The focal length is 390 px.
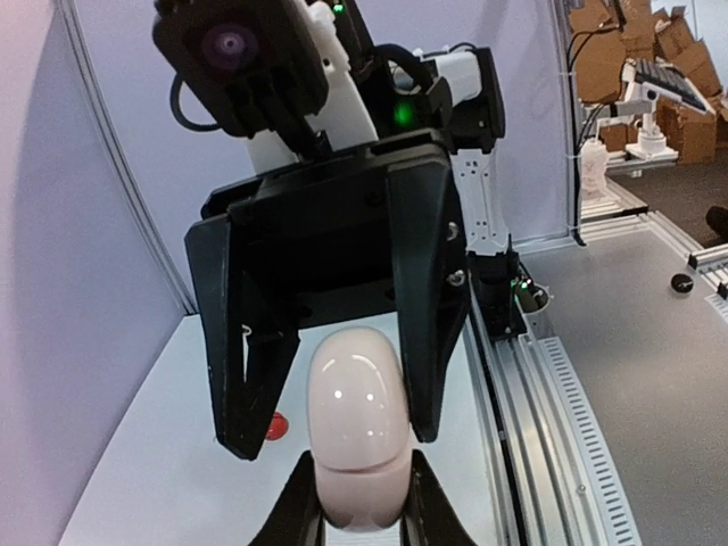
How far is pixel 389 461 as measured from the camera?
0.072m

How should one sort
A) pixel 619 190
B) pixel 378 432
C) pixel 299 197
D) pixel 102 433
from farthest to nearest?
1. pixel 619 190
2. pixel 102 433
3. pixel 299 197
4. pixel 378 432

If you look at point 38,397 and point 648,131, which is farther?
point 648,131

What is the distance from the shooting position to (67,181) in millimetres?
640

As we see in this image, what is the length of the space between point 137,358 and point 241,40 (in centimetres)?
88.5

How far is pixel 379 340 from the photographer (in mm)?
87

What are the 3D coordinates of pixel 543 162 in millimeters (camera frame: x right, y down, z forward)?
(400, -233, 764)

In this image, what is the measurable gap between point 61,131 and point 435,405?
35.69 inches

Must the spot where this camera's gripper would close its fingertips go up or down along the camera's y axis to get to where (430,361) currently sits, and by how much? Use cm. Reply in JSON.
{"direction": "up", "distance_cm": 3.0}

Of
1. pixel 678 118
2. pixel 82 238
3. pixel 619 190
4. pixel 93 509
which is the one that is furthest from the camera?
pixel 678 118

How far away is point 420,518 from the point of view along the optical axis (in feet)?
0.214

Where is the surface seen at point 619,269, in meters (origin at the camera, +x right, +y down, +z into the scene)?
(0.541, 0.001, 0.689)

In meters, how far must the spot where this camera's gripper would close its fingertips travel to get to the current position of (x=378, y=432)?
0.029

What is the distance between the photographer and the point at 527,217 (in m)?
0.838

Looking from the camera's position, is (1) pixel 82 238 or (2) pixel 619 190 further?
(2) pixel 619 190

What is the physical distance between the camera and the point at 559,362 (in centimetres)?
54.8

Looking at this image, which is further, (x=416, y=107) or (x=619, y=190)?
(x=619, y=190)

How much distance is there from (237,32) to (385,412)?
95 mm

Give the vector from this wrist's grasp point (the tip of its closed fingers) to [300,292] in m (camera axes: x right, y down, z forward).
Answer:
(-0.025, -0.043, 0.065)

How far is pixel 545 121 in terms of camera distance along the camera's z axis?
2.346 feet

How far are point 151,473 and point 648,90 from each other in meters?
1.258

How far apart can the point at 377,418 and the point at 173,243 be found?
38.93 inches

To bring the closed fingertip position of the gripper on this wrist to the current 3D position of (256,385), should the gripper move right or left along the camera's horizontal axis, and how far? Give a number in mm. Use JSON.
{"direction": "left", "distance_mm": 35}

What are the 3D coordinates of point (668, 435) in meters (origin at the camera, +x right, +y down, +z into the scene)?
(0.414, 0.224, 0.374)

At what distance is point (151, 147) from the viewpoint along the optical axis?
2.604 feet

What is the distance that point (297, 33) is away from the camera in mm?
85

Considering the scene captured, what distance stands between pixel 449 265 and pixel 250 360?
0.082 metres
